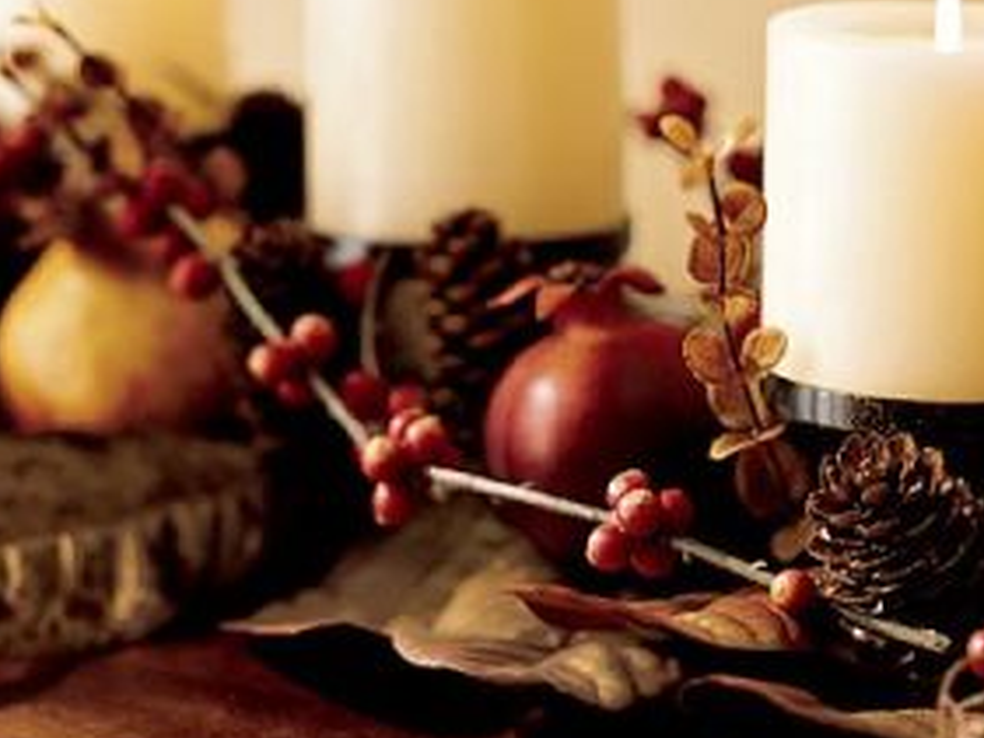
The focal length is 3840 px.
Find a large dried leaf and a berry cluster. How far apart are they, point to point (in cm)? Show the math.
Large dried leaf: pixel (26, 536), depth ≈ 87.4 cm
Berry cluster: pixel (404, 456), depth ≈ 85.1 cm
Difference across the image ≈ 8.9 cm
Depth difference = 87.4 - 85.1 = 2.3 cm
Straight-line distance = √(difference across the image² + depth difference²) = √(8.9² + 2.3²) = 9.2 cm
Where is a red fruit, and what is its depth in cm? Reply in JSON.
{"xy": [593, 410], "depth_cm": 84.7}
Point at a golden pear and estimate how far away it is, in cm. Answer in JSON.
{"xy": [110, 348], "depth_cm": 94.7}
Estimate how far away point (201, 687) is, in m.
0.842
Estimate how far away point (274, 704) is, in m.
0.832
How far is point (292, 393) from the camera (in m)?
0.898
